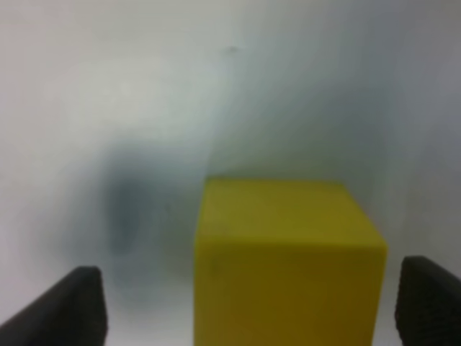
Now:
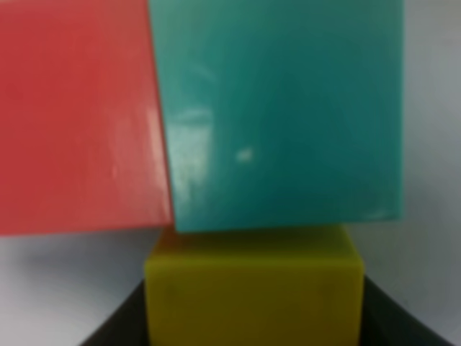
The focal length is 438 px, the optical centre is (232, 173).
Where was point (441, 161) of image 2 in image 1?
out of view
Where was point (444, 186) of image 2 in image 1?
out of view
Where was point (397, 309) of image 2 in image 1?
on the gripper
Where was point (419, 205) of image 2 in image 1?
out of view
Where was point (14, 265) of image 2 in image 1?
out of view
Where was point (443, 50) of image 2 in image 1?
out of view
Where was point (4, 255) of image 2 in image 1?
out of view
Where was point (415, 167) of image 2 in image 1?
out of view
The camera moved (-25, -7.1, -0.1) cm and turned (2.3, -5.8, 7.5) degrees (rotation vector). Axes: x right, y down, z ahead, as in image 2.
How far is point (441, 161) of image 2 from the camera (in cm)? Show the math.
In image 1: out of view, so can't triangulate
Depth by eye ≈ 10.4 cm
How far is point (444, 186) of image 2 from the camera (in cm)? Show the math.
In image 1: out of view, so can't triangulate
Depth by eye ≈ 10.5 cm
